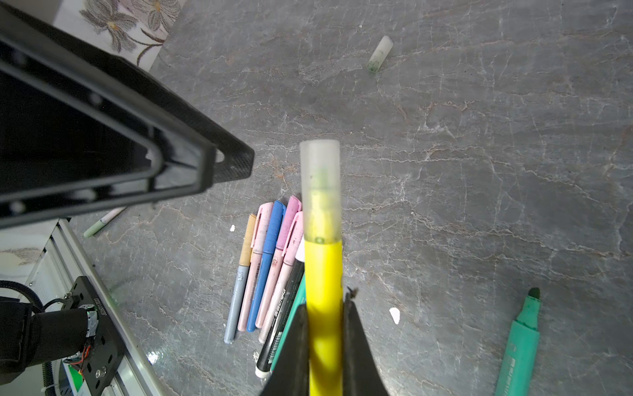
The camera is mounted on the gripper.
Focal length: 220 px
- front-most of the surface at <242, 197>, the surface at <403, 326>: the surface at <403, 326>
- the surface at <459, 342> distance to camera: 17.5 cm
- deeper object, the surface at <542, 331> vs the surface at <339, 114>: the surface at <339, 114>
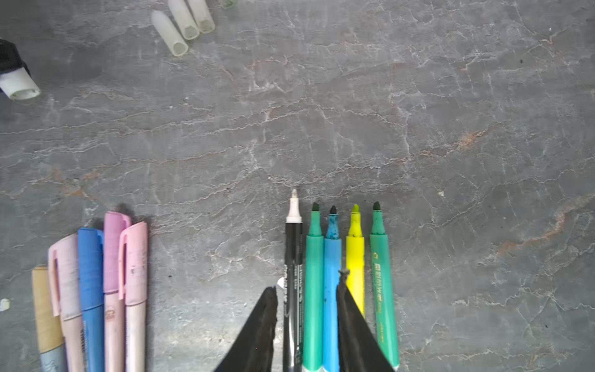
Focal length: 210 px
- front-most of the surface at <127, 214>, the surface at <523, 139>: the surface at <127, 214>
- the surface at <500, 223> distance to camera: 19.7 cm
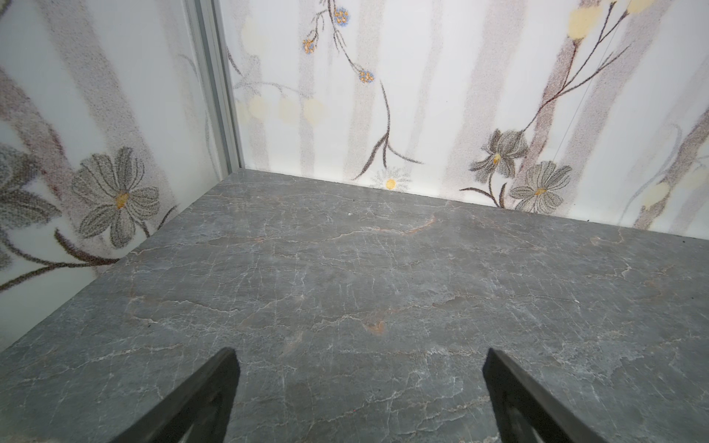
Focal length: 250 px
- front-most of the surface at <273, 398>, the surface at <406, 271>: the surface at <273, 398>
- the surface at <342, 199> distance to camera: 41.4 cm
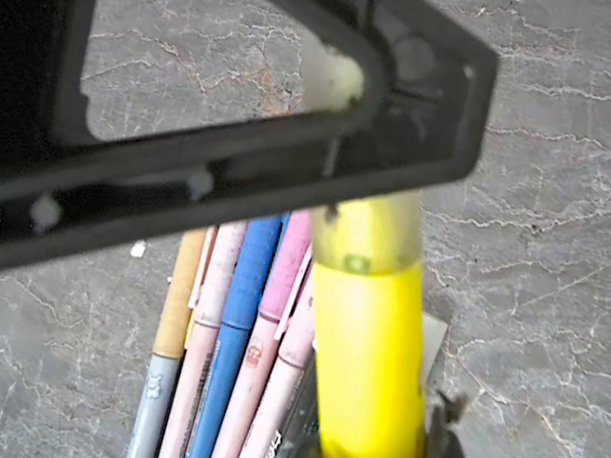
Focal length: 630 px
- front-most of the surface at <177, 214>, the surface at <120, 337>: the surface at <177, 214>
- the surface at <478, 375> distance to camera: 23.5 cm
